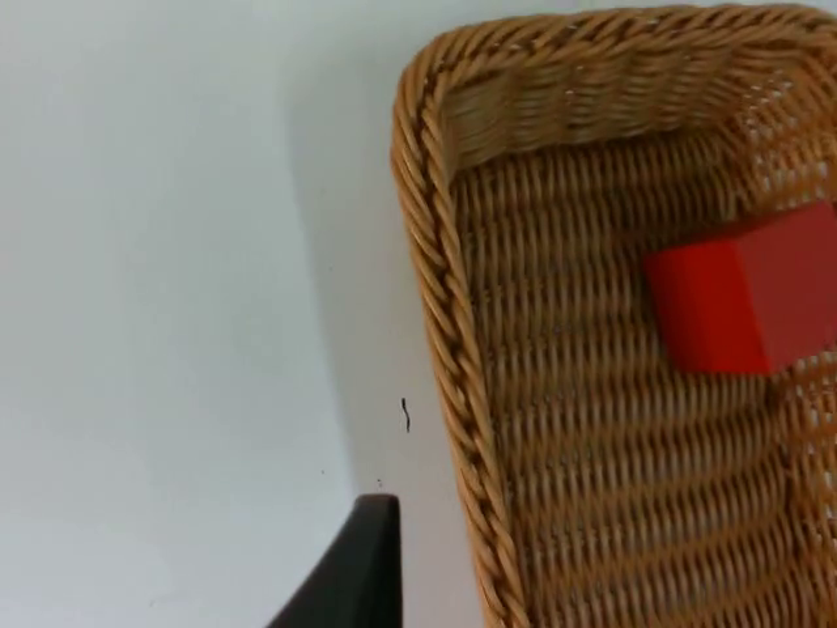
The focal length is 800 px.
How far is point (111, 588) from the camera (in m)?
0.277
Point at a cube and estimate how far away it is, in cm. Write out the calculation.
Location: (746, 295)
Edges: (735, 227), (776, 371)
Size in the image = sqrt((776 - 735)**2 + (371 - 227)**2) = 150 px
Actual size ~ 5.2 cm
Distance from the camera = focal length * actual size / size in the image = 800 * 5.2 / 150 = 27.7 cm
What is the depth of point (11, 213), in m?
0.275
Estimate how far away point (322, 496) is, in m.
0.296
